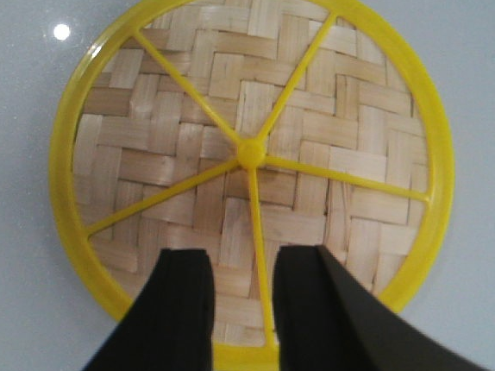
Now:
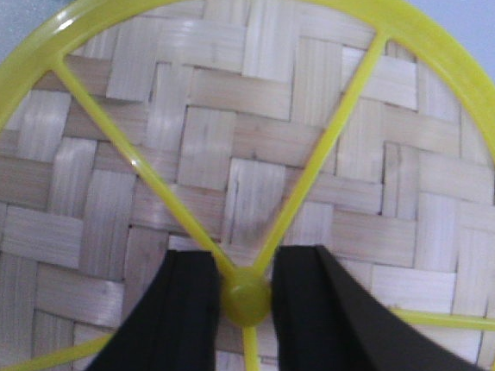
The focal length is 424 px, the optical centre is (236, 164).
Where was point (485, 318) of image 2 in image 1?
[410, 190]
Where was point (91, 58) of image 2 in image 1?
[156, 28]
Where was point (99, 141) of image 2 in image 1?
[161, 75]
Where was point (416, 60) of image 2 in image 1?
[355, 28]
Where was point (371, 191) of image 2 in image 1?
[328, 101]
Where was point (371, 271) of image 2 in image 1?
[329, 149]
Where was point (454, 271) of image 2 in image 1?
[386, 155]
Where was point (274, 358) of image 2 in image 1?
[269, 201]
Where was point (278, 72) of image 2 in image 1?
[270, 34]
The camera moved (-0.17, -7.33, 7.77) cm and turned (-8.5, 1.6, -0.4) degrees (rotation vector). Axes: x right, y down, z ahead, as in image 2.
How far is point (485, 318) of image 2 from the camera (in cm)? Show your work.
Match in image 1: (410, 190)
Lens distortion: small
With the camera's turn undone = (410, 190) rotated by (8.5, -1.6, 0.4) degrees = (397, 128)
Disparity in y = 128 - 318 = -190 px
Pixels from centre = 128 - 164 = -36 px
Depth = (focal length * move down - pixels from centre * move ahead) / disparity = (424 * (-7.33) - (-36) * 7.77) / (-190) = (-3107.92 - (-279.72)) / (-190) = -2828.2 / (-190) = 14.9 cm
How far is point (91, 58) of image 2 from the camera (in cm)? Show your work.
Match in image 1: (156, 28)
Lens distortion: small
With the camera's turn undone = (156, 28) rotated by (8.5, -1.6, 0.4) degrees = (139, -47)
Disparity in y = -47 - 58 = -105 px
Pixels from centre = -47 - 164 = -211 px
Depth = (focal length * move down - pixels from centre * move ahead) / disparity = (424 * (-7.33) - (-211) * 7.77) / (-105) = (-3107.92 - (-1639.47)) / (-105) = -1468.45 / (-105) = 14.0 cm
